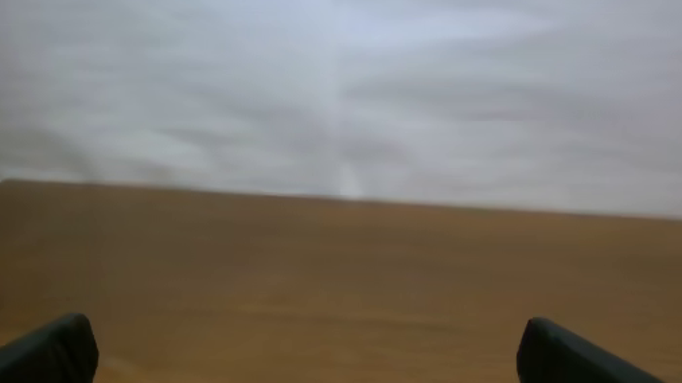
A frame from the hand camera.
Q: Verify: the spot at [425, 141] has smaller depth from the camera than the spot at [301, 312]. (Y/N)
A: N
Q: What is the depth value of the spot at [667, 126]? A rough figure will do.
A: approx. 0.54 m
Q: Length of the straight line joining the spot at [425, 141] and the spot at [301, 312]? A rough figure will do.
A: approx. 0.31 m
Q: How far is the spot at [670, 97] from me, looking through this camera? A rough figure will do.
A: approx. 0.53 m
